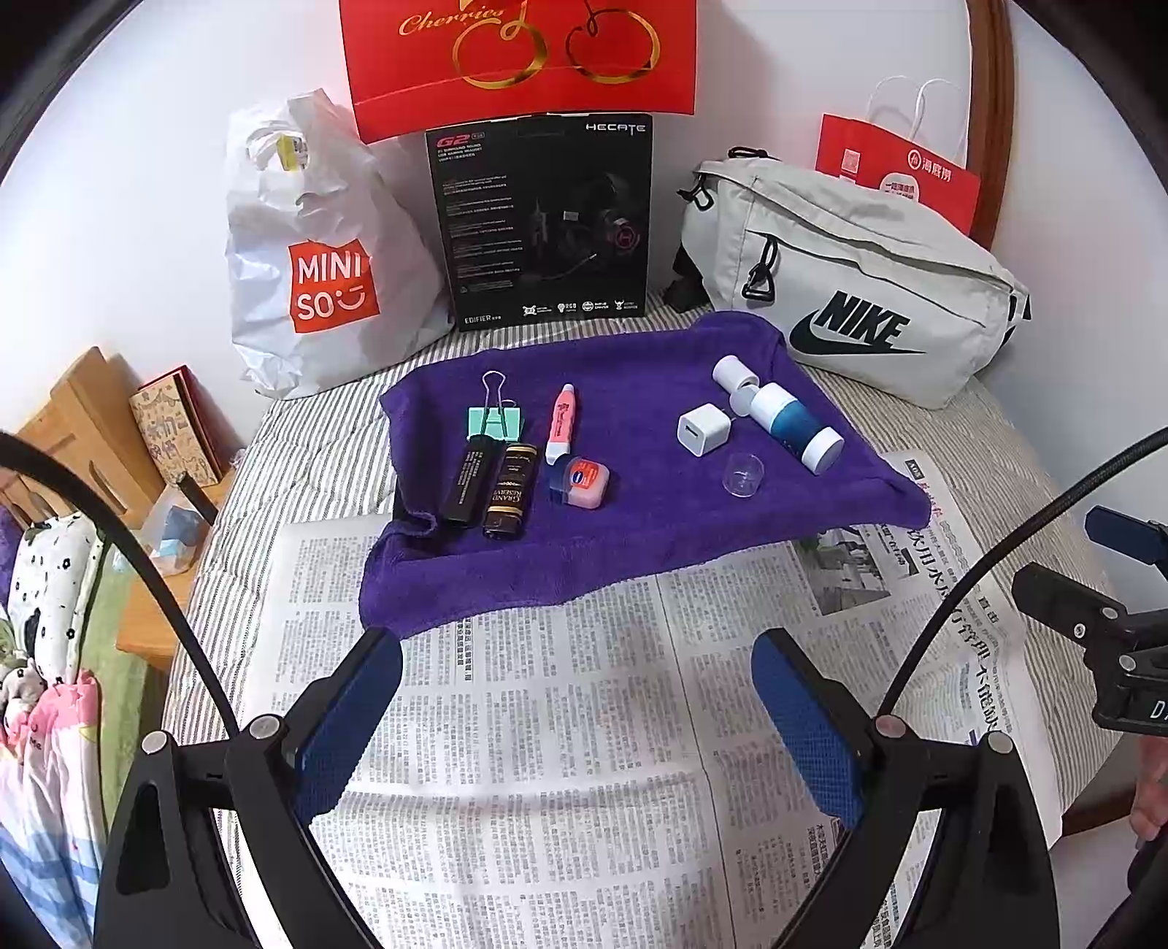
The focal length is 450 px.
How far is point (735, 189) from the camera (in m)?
0.325
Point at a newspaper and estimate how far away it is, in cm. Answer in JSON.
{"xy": [582, 772], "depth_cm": 19.5}
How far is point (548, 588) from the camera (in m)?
0.253
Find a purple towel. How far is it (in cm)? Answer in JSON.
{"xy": [618, 370], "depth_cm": 38.4}
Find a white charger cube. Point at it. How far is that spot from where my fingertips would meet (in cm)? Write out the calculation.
Where the fingertips would meet: pixel (577, 624), depth ~ 13.1 cm
White charger cube: pixel (703, 430), depth ~ 30.7 cm
Forward = object depth - fingertip depth = 30.7 - 13.1 = 17.6 cm
Right of the fingertips ~ 8.9 cm
Down from the fingertips ~ -8.9 cm
Distance = sqrt(forward**2 + right**2 + down**2) = sqrt(17.6**2 + 8.9**2 + (-8.9)**2) = 21.6 cm
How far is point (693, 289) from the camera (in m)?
0.477
